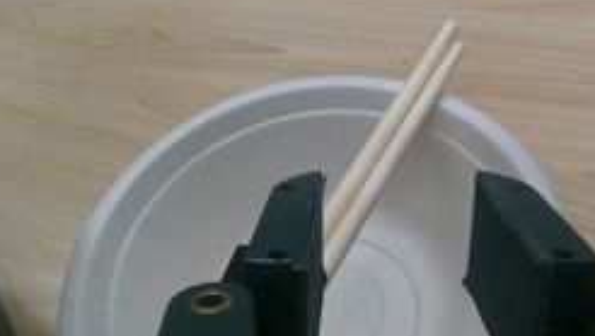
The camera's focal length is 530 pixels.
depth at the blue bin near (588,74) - no blue bin in view
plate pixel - (158,242)
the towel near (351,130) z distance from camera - not in frame
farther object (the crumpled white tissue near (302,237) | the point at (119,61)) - crumpled white tissue not found
